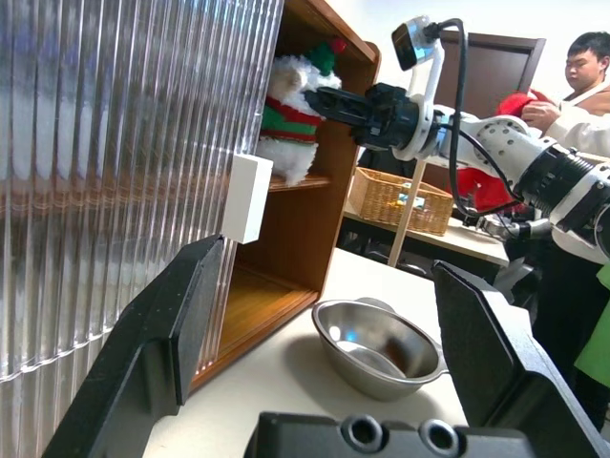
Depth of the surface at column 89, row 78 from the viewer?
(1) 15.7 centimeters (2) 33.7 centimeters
(1)
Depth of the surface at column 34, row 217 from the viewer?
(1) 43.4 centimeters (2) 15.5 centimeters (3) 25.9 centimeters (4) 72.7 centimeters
(2)
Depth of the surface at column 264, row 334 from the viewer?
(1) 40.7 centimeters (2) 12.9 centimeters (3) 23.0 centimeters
(1)
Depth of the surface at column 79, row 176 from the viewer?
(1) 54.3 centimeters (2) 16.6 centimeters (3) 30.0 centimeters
(2)
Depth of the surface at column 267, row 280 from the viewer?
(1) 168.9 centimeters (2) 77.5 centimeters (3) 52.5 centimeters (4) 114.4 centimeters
(3)
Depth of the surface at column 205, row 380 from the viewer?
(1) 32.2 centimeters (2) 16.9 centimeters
(1)
